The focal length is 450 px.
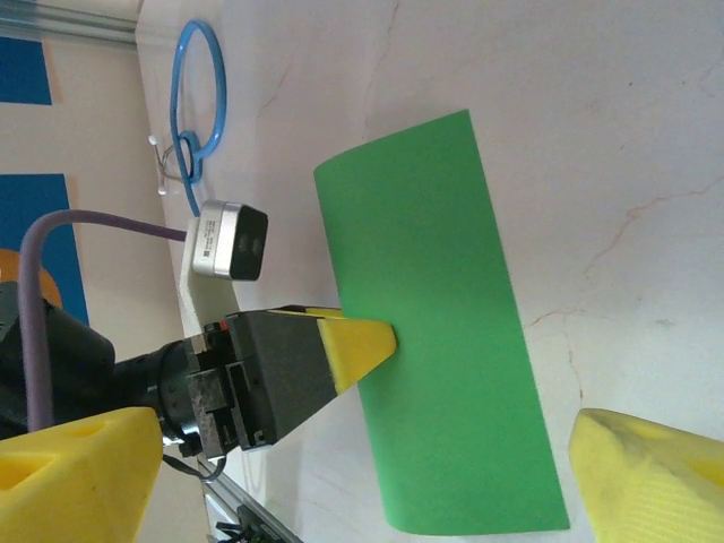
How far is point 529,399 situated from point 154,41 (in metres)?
0.70

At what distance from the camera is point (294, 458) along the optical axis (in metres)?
0.43

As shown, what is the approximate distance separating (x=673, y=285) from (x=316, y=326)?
0.14m

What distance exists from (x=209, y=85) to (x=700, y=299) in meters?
0.48

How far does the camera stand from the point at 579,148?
0.559ft

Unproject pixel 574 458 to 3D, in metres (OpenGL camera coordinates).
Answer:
(0.046, -0.040, -0.094)

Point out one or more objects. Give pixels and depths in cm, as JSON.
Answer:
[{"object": "paper", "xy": [436, 341], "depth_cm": 23.3}]

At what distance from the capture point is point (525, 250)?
0.20 metres

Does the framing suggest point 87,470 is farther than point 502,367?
No

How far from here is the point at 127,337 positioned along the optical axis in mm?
709

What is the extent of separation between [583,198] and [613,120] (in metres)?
0.03

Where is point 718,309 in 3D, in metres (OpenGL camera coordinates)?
(0.116, -0.012, -0.142)

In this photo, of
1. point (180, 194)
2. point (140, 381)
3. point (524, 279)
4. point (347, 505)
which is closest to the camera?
point (524, 279)

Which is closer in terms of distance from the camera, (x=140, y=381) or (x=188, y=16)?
(x=140, y=381)

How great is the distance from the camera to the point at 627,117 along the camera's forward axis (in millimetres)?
156

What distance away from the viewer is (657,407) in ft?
0.53

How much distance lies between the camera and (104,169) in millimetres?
713

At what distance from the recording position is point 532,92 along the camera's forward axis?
0.18m
